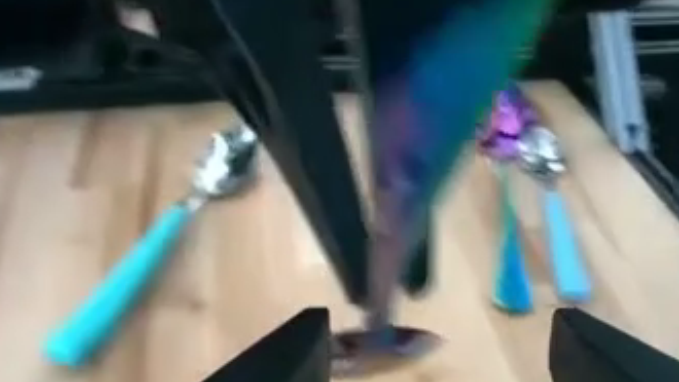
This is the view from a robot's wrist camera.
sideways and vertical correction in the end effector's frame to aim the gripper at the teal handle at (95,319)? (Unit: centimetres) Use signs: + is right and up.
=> [-14, -9]
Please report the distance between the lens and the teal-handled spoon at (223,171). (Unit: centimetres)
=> 42
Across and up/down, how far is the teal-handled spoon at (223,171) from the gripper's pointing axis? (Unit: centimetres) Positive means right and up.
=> [-11, -6]
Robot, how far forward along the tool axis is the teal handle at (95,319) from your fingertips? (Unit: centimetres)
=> 18
